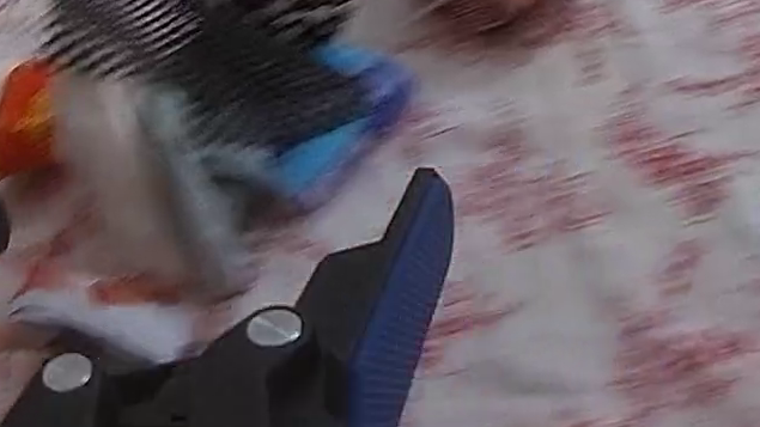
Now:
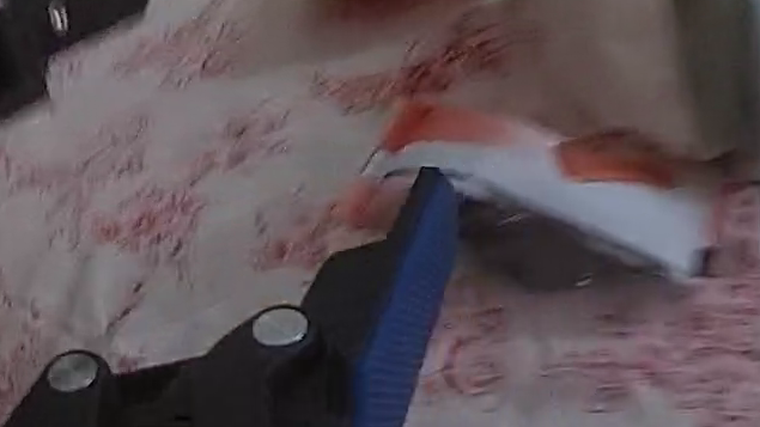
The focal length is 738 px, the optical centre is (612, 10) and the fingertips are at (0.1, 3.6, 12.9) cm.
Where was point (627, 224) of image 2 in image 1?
[136, 332]
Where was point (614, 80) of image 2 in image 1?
[124, 237]
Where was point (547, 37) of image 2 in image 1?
[96, 210]
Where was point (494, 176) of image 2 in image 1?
[54, 309]
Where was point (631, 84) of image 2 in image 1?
[132, 238]
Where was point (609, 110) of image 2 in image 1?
[133, 256]
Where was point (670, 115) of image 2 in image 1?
[165, 256]
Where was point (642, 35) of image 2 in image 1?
[135, 204]
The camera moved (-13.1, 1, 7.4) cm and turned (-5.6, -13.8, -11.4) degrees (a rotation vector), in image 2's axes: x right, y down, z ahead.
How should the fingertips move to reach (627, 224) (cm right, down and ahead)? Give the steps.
In image 1: (136, 332)
Lens distortion: too large to triangulate
Estimated depth ≈ 16.1 cm
Right of the camera = (x - centre x) * depth / focal length = (627 - 612) * 16.1 / 738 = 0.3 cm
Down from the camera = (y - centre y) * depth / focal length = (224 - 10) * 16.1 / 738 = 4.7 cm
Offset = (right, down, depth) - fingertips = (0.3, 4.7, 16.1) - (0.1, 3.6, 12.9) = (0.2, 1.1, 3.2) cm
Between the fingers? no
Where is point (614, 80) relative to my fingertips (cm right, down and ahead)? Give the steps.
In image 1: (124, 237)
Lens distortion: too large to triangulate
Estimated depth ≈ 18.8 cm
Right of the camera = (x - centre x) * depth / focal length = (614 - 612) * 18.8 / 738 = 0.1 cm
Down from the camera = (y - centre y) * depth / focal length = (80 - 10) * 18.8 / 738 = 1.8 cm
Offset = (right, down, depth) - fingertips = (0.1, 1.8, 18.8) - (0.1, 3.6, 12.9) = (0.0, -1.8, 5.9) cm
Between the fingers? no
